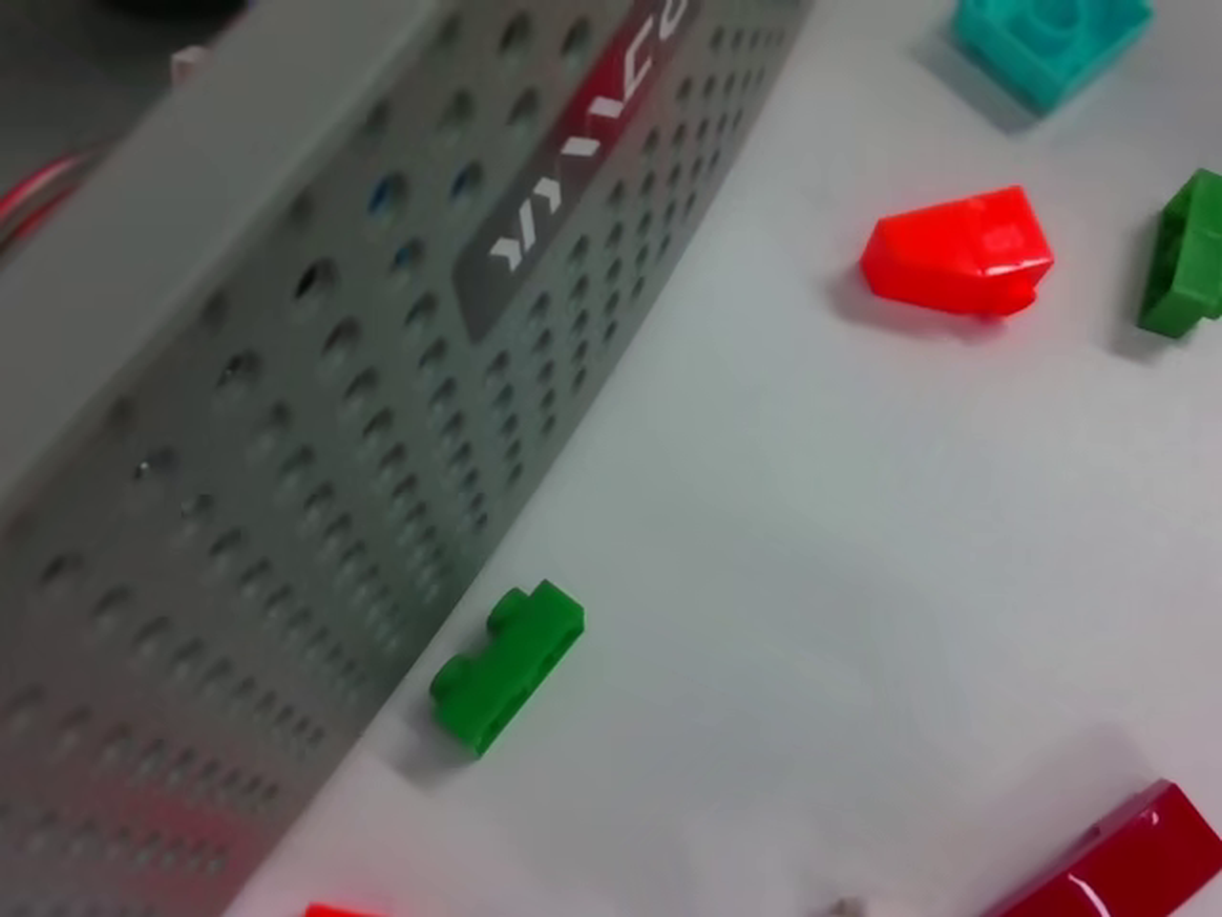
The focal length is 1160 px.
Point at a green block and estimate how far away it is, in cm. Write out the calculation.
Location: (503, 667)
Edges: (446, 731), (561, 590)
Apparent size = √((561 − 446)² + (731 − 590)²) = 182 px
Real size ≈ 3.2 cm
Distance from the camera = focal length × real size / apparent size = 1160 × 3.2 / 182 = 20.4 cm
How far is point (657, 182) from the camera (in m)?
0.180
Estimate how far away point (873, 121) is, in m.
0.264
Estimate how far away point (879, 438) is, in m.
0.237
